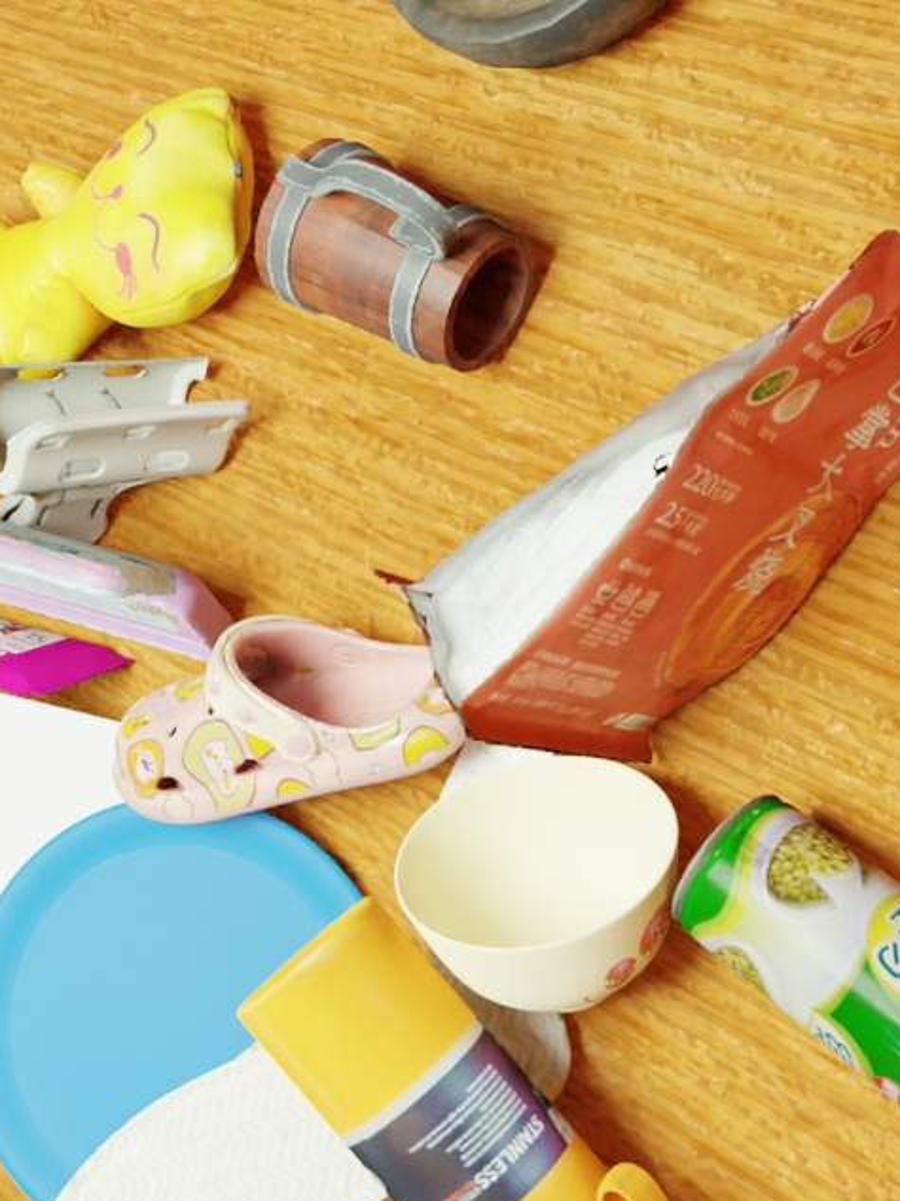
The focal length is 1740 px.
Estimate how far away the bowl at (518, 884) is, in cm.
73.3
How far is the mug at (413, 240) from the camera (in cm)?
79.6
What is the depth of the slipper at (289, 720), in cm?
81.5
